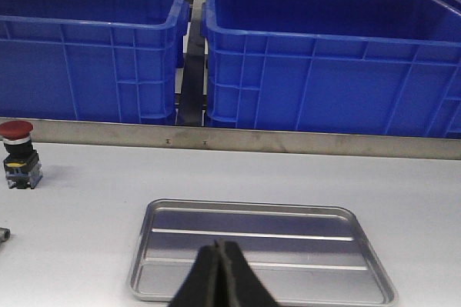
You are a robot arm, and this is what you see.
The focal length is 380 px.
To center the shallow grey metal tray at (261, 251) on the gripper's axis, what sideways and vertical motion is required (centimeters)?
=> It's 4.6 centimeters right and 13.7 centimeters down.
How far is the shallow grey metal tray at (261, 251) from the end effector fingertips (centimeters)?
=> 26.5 centimeters away.
